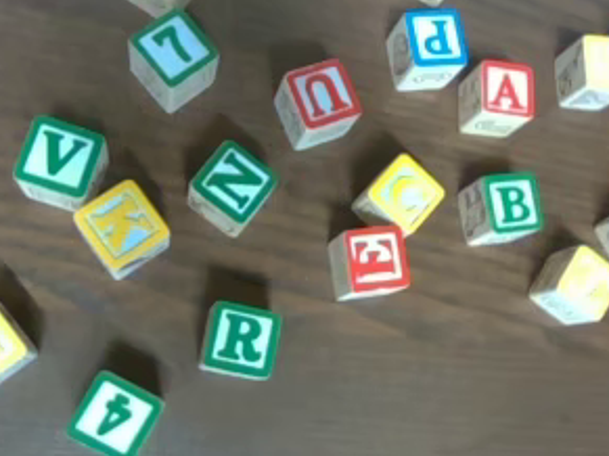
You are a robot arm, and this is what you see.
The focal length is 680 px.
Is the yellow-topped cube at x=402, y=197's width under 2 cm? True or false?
False
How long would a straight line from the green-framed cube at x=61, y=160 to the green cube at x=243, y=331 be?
10.6 cm
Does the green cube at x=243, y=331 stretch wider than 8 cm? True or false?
False
